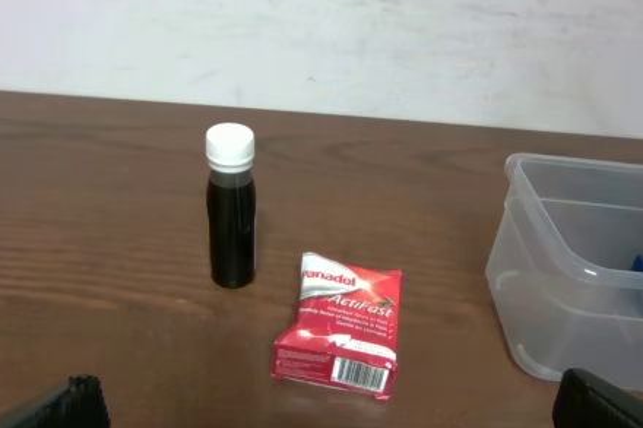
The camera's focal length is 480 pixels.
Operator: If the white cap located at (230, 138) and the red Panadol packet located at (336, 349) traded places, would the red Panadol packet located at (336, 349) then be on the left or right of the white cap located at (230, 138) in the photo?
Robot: left
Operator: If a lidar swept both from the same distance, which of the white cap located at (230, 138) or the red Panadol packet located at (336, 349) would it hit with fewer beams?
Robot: the white cap
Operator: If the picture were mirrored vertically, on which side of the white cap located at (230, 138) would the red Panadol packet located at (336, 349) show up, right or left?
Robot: right
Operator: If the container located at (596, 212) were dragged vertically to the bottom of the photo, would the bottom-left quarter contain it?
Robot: no
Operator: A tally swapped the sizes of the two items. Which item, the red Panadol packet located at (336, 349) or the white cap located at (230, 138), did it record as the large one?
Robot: the white cap
